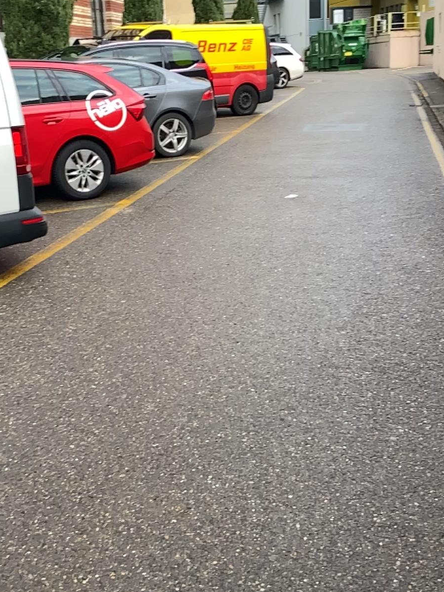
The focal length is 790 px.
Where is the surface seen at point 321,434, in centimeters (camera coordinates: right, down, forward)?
(40, 57, 326)

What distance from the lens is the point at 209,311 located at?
4.67m

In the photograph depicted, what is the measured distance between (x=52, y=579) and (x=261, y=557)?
0.64 metres

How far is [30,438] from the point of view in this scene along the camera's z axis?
128 inches

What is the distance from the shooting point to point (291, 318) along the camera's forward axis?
4.55 meters

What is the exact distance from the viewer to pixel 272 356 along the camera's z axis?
4.05 meters

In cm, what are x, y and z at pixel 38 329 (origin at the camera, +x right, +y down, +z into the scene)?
(-104, 19, 447)

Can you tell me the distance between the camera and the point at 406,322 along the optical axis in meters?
4.45

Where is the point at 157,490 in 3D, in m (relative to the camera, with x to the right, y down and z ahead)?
(-0.23, 0.70, 2.86)

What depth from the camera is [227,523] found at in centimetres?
266

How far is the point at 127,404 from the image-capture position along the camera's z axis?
354 centimetres

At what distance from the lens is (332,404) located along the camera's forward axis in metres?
3.52

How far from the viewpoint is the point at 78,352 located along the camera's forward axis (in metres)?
4.14
